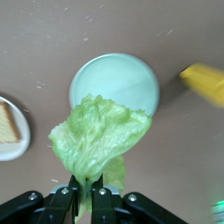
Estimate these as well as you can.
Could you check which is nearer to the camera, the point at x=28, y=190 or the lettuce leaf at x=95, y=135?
the lettuce leaf at x=95, y=135
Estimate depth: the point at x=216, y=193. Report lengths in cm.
The point at x=216, y=193 sits about 56.4 centimeters away.
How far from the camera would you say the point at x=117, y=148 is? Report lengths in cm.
I'd estimate 13.4 centimeters.
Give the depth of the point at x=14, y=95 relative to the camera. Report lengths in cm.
Roughly 44.1 centimeters from the viewpoint.
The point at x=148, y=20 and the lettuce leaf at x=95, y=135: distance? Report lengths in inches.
About 13.0 inches, straight-line.
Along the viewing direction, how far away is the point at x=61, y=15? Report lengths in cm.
Depth: 37.3 centimeters.
